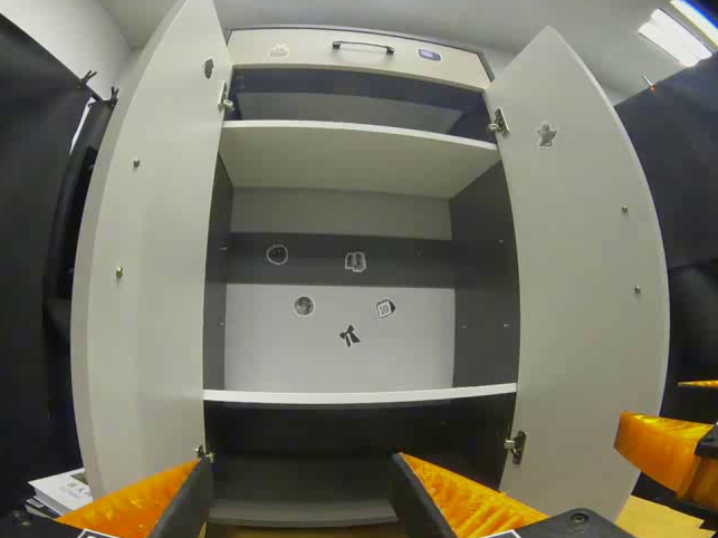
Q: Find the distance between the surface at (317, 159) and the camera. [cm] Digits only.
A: 59.0
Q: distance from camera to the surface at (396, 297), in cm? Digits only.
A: 71.1
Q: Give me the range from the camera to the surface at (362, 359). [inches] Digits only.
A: 26.8
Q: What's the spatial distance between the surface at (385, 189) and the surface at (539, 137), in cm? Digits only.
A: 35.8
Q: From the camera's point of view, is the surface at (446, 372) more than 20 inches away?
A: Yes.
